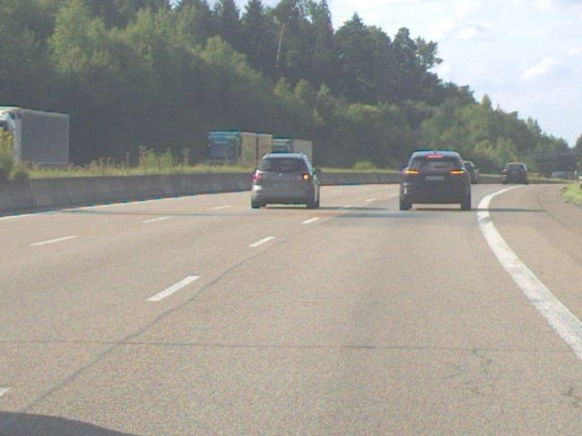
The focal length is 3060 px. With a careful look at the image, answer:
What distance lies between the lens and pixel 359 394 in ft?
63.4

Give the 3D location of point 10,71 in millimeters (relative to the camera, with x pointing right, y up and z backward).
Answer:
(-7221, 3740, -78964)

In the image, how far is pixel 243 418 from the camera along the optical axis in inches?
694

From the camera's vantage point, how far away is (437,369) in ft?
69.6

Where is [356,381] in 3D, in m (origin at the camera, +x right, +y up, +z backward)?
(0.43, -1.07, -20.24)

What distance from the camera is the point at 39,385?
19818 millimetres

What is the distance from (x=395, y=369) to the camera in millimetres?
21248

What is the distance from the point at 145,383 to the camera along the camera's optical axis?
19929 mm

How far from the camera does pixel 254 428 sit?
1708 cm

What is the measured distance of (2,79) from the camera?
259 ft

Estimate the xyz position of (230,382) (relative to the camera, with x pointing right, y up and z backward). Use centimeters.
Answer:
(-40, -107, -2014)

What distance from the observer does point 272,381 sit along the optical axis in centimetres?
2030
